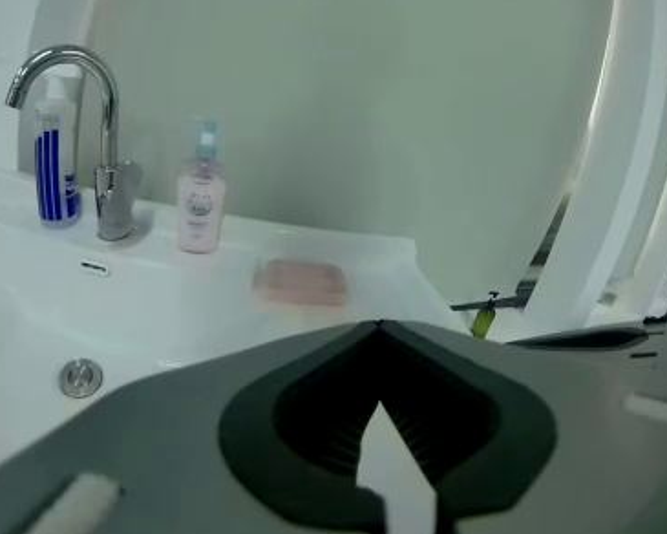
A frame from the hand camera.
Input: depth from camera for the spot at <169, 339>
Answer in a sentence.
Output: It's 391 millimeters away.
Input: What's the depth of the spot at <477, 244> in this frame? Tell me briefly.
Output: 817 millimeters from the camera.
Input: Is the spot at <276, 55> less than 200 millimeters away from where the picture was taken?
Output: Nope
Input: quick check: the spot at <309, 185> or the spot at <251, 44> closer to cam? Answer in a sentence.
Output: The spot at <251, 44> sits closer.
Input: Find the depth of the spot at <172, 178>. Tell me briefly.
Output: 556 millimeters, roughly.
